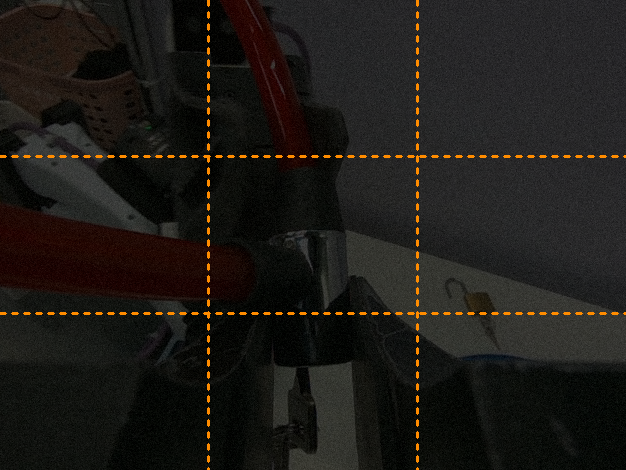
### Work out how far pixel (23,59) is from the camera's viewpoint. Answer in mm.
~757 mm

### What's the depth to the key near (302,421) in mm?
~123 mm

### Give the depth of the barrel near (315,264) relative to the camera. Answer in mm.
~125 mm

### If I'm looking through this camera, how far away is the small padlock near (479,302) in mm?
~615 mm

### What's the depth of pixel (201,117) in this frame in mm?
~180 mm

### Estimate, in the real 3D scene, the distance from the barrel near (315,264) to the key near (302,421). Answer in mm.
~46 mm

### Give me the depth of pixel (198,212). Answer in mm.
~172 mm

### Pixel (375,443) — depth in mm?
~77 mm

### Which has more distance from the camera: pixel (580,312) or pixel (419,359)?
pixel (580,312)

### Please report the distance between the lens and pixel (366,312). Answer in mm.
~106 mm

